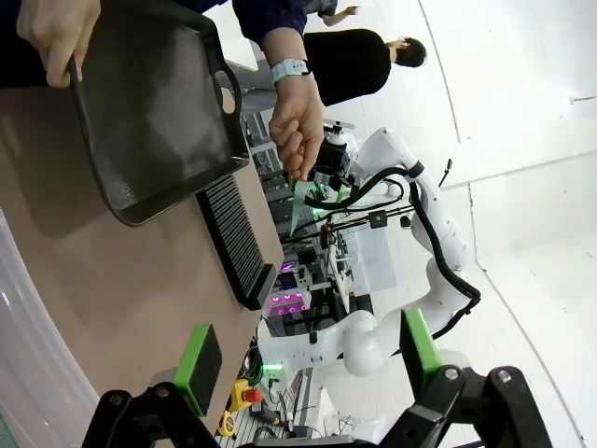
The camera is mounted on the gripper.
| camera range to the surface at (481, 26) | 10 feet. |
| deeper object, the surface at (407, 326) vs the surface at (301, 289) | The surface at (301, 289). |
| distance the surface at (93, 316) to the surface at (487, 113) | 14 feet. |
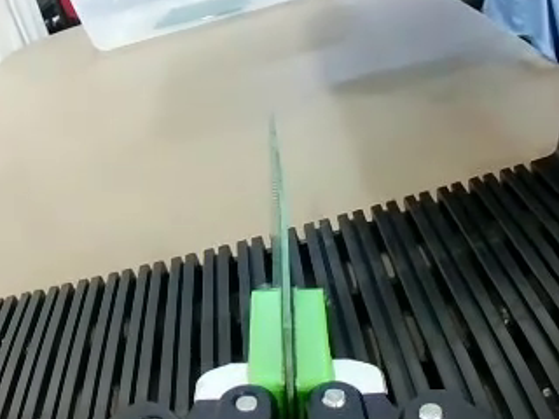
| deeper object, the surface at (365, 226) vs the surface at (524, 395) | The surface at (365, 226). |
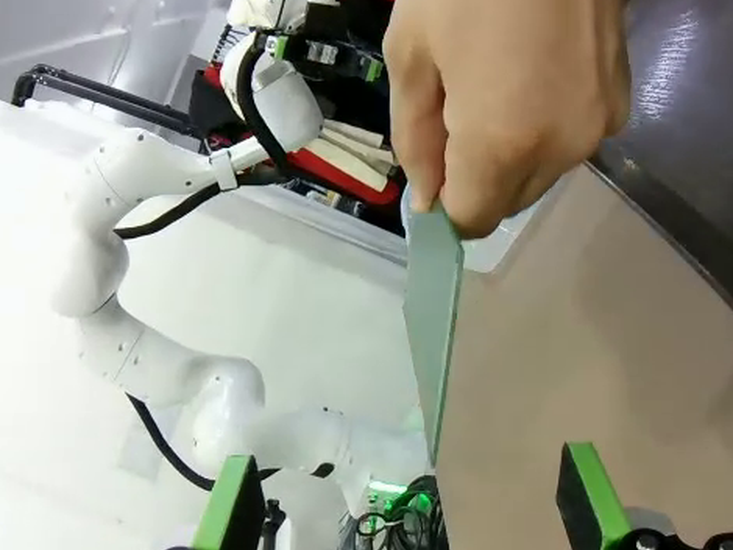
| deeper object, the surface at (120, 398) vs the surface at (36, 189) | The surface at (120, 398). |
